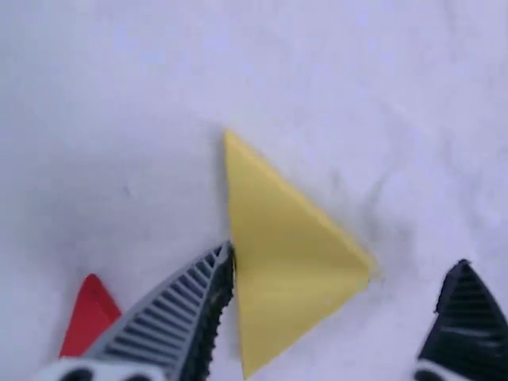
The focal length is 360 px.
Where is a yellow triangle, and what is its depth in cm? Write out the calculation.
Location: (300, 267)
Endpoints: (236, 254), (355, 244)
Apparent size = sqrt((355 - 236)^2 + (254 - 244)^2) = 119 px
True size: about 4.0 cm
Depth = focal length * true size / apparent size = 360 * 4.0 / 119 = 12.1 cm
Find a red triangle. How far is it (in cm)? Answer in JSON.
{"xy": [96, 309], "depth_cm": 12.7}
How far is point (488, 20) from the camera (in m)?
0.10
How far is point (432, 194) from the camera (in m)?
0.12
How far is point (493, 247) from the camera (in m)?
0.12
